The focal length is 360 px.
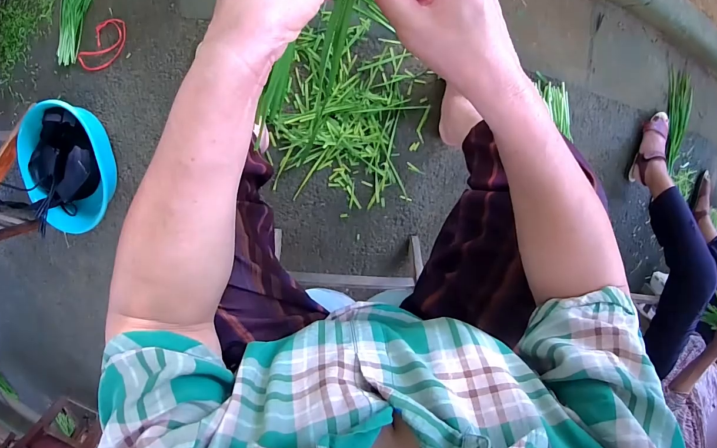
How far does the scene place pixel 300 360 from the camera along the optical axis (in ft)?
0.871

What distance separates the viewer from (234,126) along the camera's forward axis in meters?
0.204

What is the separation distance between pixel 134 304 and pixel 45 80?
0.861m

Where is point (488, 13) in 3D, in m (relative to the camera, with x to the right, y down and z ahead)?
(0.086, -0.126, 0.187)

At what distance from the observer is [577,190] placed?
0.232 metres

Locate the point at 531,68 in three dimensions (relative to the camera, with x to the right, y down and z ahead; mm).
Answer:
(415, -338, 719)

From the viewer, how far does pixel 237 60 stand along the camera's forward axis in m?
0.171

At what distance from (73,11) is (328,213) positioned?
31.21 inches

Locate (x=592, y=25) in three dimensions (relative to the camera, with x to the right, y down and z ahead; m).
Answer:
(0.621, -0.458, 0.676)

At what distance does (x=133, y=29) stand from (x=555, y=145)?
0.822 meters

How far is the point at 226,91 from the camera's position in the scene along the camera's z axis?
180 millimetres

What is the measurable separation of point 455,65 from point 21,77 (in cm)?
108.6

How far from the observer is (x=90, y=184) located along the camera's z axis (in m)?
0.689

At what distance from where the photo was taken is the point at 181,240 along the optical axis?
0.214 meters

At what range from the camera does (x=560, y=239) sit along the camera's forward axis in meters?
0.247

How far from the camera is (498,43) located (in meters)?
0.193
